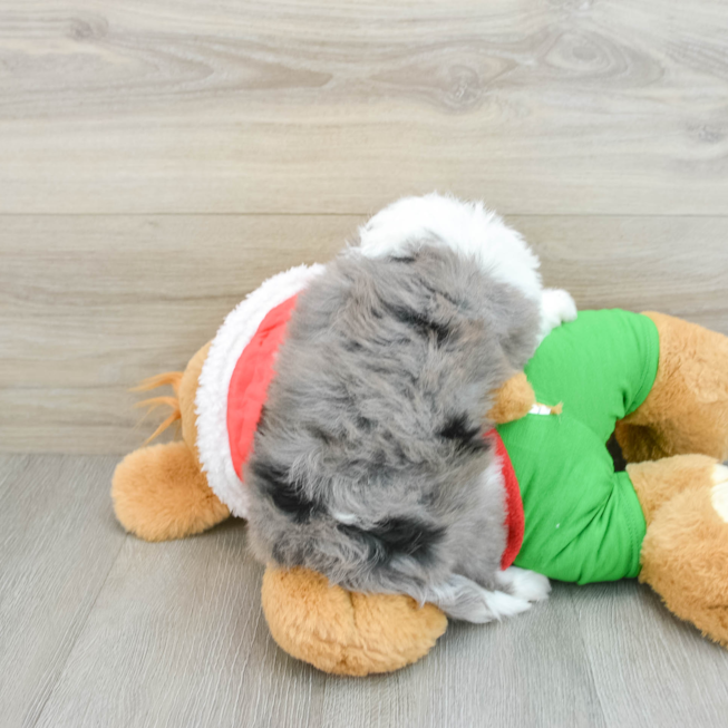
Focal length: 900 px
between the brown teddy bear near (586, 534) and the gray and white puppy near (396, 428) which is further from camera That's the brown teddy bear.
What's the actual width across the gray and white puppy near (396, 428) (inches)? I'd say 5.3 in.
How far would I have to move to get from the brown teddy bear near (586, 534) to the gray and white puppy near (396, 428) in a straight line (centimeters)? 16.5 cm
